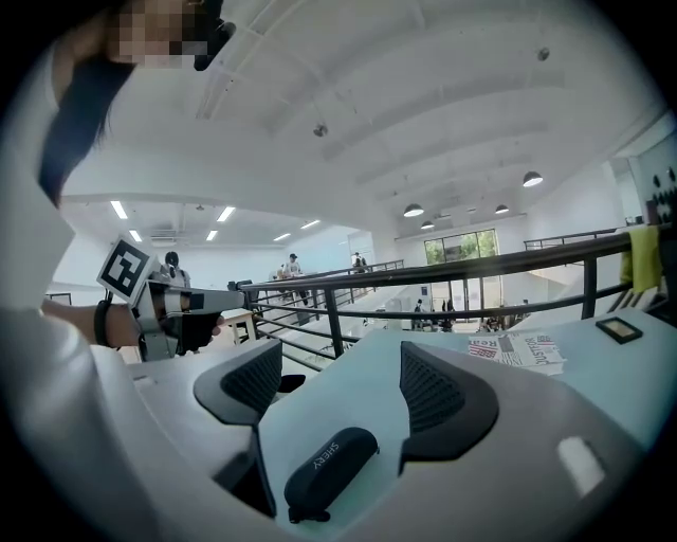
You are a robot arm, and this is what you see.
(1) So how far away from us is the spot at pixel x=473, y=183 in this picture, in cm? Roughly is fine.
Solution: Roughly 394 cm.
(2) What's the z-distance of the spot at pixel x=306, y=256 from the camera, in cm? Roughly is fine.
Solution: Around 600 cm.
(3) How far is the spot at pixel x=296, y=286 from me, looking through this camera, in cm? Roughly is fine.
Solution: The depth is 118 cm.
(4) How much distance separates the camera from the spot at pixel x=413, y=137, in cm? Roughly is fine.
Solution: Estimated at 264 cm.
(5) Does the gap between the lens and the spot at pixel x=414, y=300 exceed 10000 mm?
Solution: No.
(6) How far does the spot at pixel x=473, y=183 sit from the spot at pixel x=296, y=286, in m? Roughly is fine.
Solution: ~6.15 m
